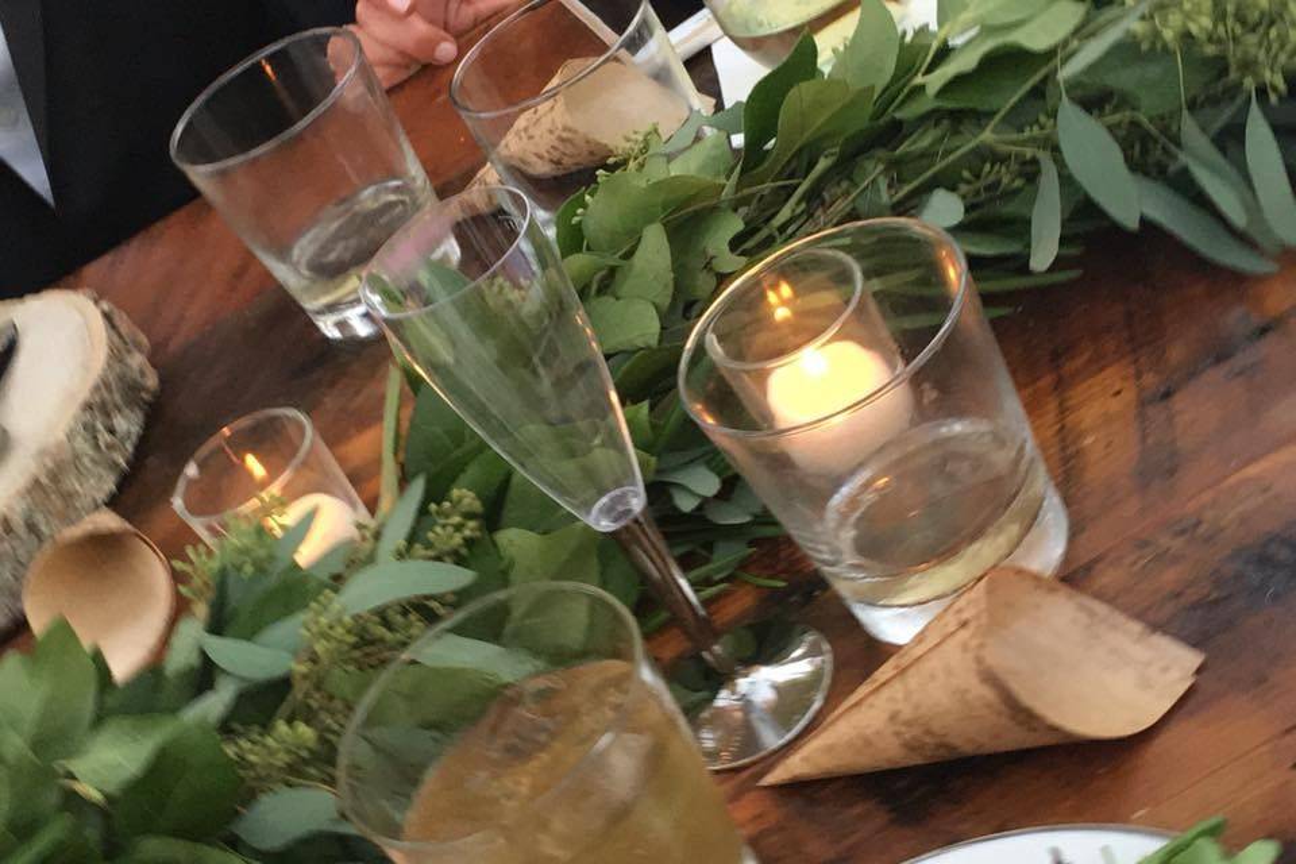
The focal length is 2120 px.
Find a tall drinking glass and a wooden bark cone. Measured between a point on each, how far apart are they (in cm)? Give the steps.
Tall drinking glass: at (564, 423), depth ≈ 59.8 cm
Wooden bark cone: at (1001, 682), depth ≈ 55.2 cm
Difference in the image plane ≈ 13.3 cm
Depth difference = 59.8 - 55.2 = 4.6 cm
Distance = sqrt(difference in the image plane^2 + depth difference^2) = sqrt(13.3^2 + 4.6^2) = 14.1 cm
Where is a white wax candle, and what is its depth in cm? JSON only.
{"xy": [833, 394], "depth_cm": 62.7}
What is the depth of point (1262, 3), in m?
0.630
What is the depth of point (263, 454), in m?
0.821
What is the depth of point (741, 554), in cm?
67.7
